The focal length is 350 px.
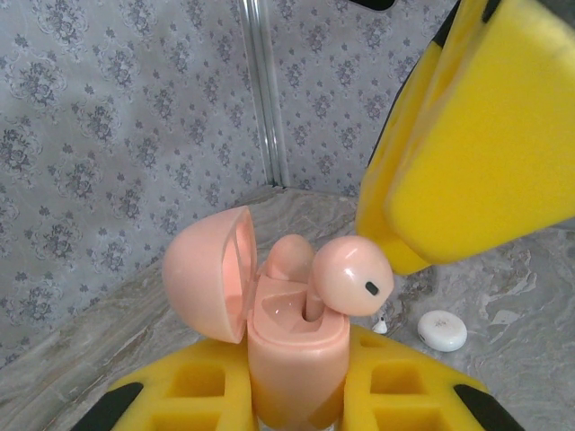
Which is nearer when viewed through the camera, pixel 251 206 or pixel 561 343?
pixel 561 343

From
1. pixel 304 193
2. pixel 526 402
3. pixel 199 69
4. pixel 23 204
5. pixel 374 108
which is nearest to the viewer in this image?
pixel 526 402

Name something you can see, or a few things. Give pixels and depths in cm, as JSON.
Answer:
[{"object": "pink charging case", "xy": [295, 346], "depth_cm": 6.0}, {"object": "lid", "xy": [207, 278], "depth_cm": 6.1}, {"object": "white round puck", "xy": [442, 329], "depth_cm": 37.0}]

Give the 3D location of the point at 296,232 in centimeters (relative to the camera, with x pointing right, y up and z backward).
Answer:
(0.7, -2.8, -61.6)

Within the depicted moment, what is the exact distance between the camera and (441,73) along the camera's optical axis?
0.221ft

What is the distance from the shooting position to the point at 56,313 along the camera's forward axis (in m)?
0.486

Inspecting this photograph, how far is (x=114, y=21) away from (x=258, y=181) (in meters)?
0.433

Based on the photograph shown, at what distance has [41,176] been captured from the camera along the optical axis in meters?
0.447

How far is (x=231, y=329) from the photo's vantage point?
0.064m

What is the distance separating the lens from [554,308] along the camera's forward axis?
1.323 ft

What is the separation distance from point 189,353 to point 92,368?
0.418 meters

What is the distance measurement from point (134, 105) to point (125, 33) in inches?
3.99

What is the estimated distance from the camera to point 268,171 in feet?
2.818

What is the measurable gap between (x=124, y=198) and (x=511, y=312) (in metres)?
0.556

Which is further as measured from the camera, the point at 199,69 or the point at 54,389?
the point at 199,69

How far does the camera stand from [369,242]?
6.8 centimetres

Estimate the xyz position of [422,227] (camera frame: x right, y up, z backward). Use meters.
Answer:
(0.022, -0.002, -0.060)

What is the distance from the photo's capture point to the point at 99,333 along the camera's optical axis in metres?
0.451
